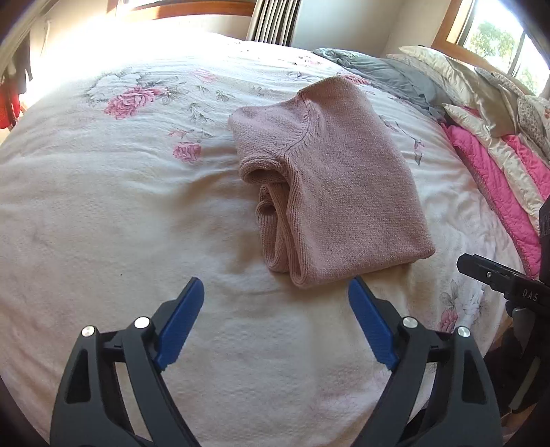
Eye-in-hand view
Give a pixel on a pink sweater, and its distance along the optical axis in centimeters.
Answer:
329,178, 22 cm
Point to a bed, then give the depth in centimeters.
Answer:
103,206, 15 cm
